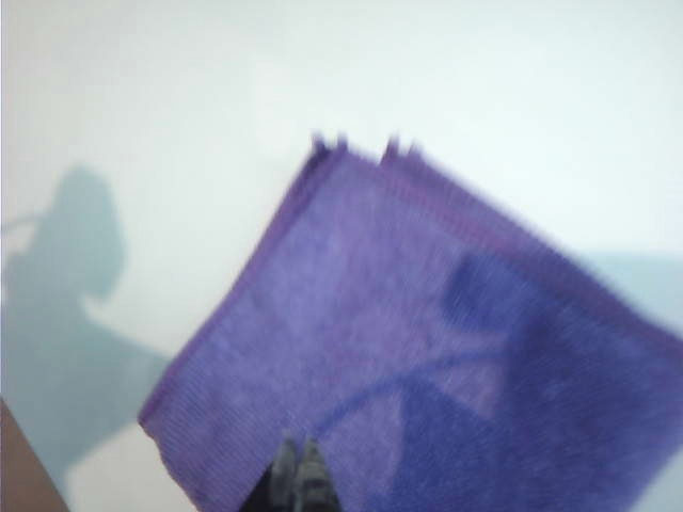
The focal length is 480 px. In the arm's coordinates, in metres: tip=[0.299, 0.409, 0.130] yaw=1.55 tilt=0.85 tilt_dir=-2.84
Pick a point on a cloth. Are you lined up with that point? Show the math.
Cloth: at (397, 325)
Going straight down, the gripper lands at: (404, 413)
Offset right in the image ≈ -0.002 m
Offset up in the image ≈ 0.031 m
Image right, in the arm's axes = (cos(yaw), sin(yaw)) = (cos(1.55), sin(1.55)) = (0.021, 1.000)
Image up, in the arm's axes = (-sin(yaw), cos(yaw)) = (-1.000, 0.021)
Move = offset right × image right + offset up × image up = -0.002 × (0.021, 1.000) + 0.031 × (-1.000, 0.021) = (-0.031, -0.001) m
Goal = tip + move = (0.299, 0.409) + (-0.031, -0.001) = (0.268, 0.408) m
Length of the move = √((-0.031)² + (-0.001)²) = 0.031 m
Lined up (within 0.02 m)? 0.031 ≥ 0.02, so no
